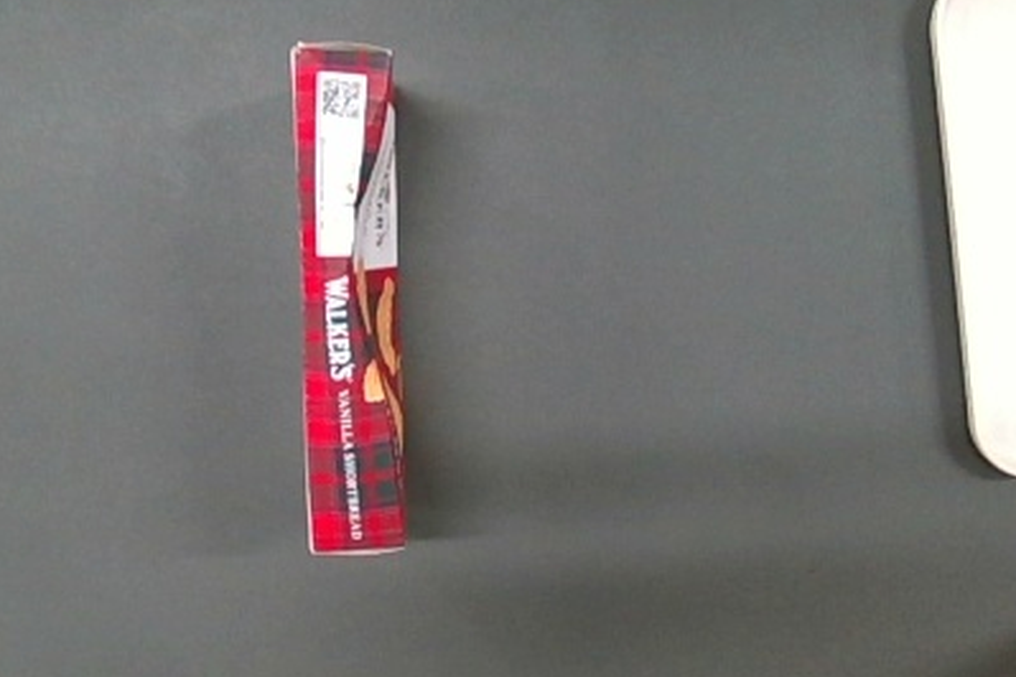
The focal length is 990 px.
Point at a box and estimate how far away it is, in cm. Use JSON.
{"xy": [345, 120], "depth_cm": 39.4}
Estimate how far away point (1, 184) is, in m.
0.50
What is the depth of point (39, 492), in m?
0.53
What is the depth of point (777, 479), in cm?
52.6
